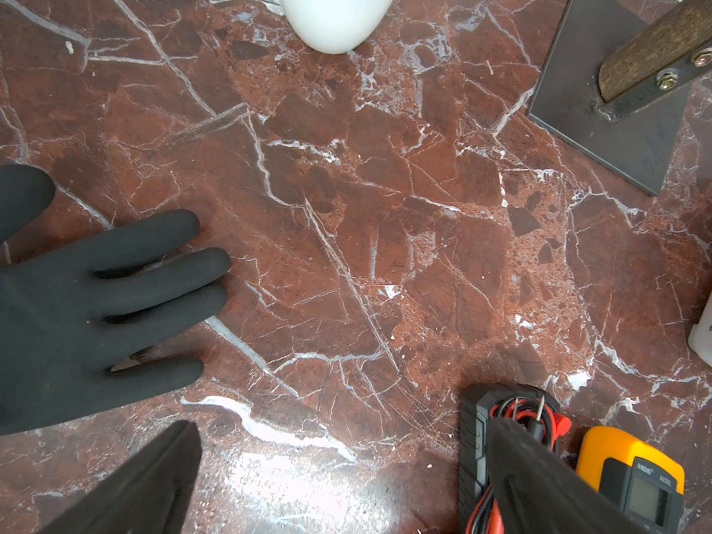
what depth is the yellow multimeter at
A rough figure will do. Spell it out. eight inches
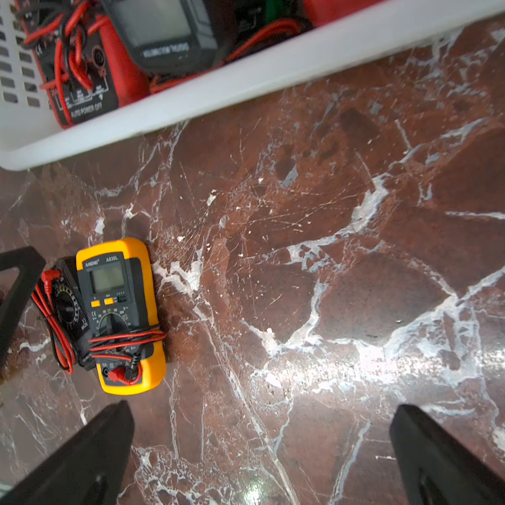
what depth is the white perforated basket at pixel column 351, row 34 at
A rough figure will do. Spell it out. four inches
